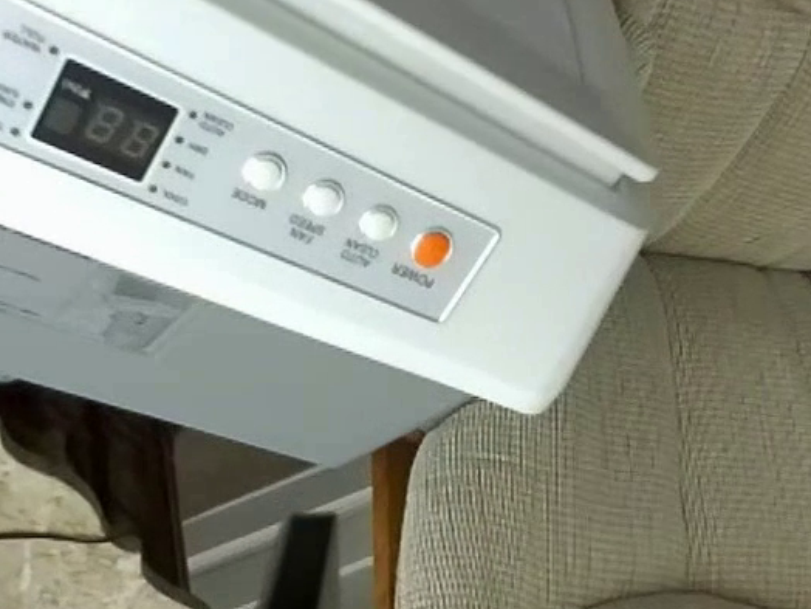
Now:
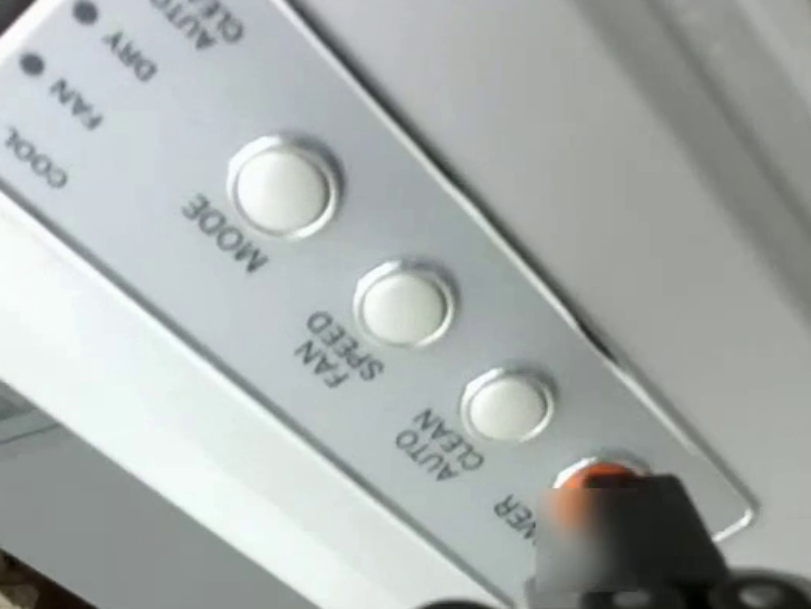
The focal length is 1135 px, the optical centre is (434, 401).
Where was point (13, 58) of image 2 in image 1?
[158, 164]
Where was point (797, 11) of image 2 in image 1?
[420, 37]
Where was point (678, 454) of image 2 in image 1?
[454, 219]
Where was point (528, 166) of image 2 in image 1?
[347, 130]
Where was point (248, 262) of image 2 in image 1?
[260, 205]
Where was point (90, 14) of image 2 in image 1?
[180, 140]
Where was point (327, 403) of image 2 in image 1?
[308, 251]
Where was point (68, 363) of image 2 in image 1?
[206, 272]
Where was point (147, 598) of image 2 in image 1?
[250, 414]
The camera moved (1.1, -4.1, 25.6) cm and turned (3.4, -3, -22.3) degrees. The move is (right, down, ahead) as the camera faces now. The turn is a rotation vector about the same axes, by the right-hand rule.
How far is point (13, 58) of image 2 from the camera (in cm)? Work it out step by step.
Same point in image 1: (158, 164)
Lens distortion: small
With the camera's turn undone = (158, 164) rotated by (-3.4, 3, 22.3) degrees = (317, 160)
Shift in x = 317 - 13 = 304 px
Pixels from centre = 317 - 434 = -117 px
Depth = (focal length * move right - pixels from centre * move ahead) / shift = (1135 * 1.1 - (-117) * 25.6) / 304 = (1248.5 - (-2995.2)) / 304 = 4243.7 / 304 = 14.0 cm
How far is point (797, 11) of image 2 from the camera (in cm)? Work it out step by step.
Same point in image 1: (420, 37)
Lens distortion: small
With the camera's turn undone = (420, 37) rotated by (-3.4, 3, 22.3) degrees = (602, 140)
Shift in x = 602 - 797 = -195 px
Pixels from centre = 602 - 434 = 168 px
Depth = (focal length * move right - pixels from centre * move ahead) / shift = (1135 * 1.1 - 168 * 25.6) / (-195) = (1248.5 - 4300.8) / (-195) = -3052.3 / (-195) = 15.7 cm
